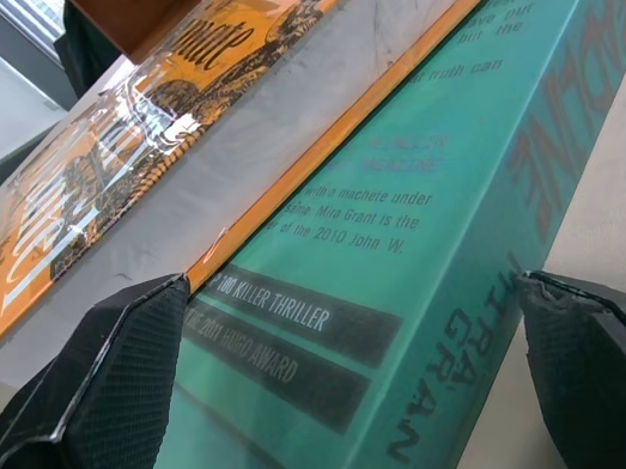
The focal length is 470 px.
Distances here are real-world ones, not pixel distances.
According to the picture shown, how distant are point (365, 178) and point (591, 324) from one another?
6.5cm

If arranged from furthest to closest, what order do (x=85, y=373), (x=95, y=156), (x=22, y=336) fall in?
(x=95, y=156), (x=22, y=336), (x=85, y=373)

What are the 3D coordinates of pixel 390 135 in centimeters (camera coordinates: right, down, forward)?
(2.1, -2.7, 12.9)

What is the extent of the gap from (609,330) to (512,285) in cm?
3.4

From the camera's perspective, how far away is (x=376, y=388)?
79 millimetres

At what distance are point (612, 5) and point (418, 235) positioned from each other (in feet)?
0.31

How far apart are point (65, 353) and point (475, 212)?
75 millimetres

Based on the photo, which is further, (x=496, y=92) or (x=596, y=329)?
(x=496, y=92)

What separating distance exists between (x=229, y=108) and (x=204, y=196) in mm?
24

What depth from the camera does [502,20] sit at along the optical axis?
132 mm

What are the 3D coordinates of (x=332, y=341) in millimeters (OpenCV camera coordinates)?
(4, 21, 91)

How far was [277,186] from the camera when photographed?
137 mm

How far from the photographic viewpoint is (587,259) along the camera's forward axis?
109 mm

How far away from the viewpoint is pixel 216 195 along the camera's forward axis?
0.13m

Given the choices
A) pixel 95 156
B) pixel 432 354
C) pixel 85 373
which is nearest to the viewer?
pixel 85 373

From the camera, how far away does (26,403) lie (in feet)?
0.20

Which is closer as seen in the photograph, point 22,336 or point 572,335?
point 572,335

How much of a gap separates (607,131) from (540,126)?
36 millimetres

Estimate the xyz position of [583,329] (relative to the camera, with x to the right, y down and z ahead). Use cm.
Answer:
(4.3, 1.5, 7.5)

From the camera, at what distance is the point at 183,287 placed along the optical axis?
0.10 metres

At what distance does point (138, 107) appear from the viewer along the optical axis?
0.17 m

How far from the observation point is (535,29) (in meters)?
0.12

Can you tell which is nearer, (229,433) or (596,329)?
(596,329)
